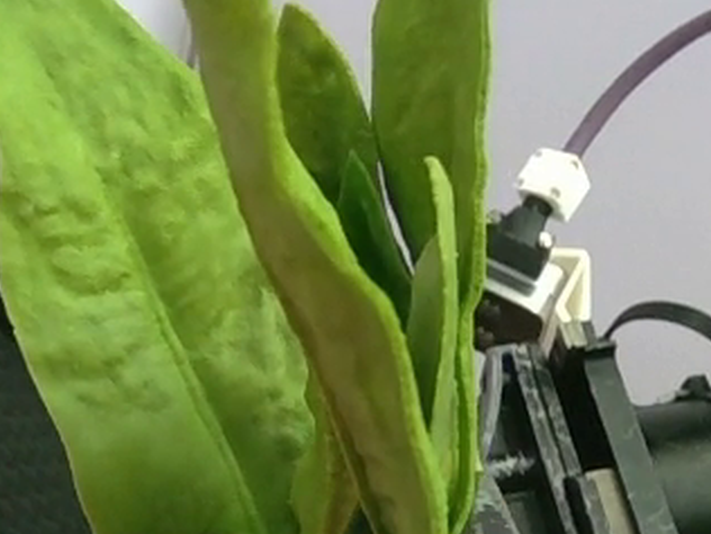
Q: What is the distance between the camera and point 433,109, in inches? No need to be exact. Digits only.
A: 4
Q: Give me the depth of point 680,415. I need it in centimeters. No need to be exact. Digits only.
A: 29
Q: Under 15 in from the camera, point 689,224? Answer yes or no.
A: no
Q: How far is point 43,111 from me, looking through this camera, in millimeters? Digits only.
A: 139
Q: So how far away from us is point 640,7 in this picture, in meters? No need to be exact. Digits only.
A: 0.75
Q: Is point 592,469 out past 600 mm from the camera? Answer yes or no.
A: no
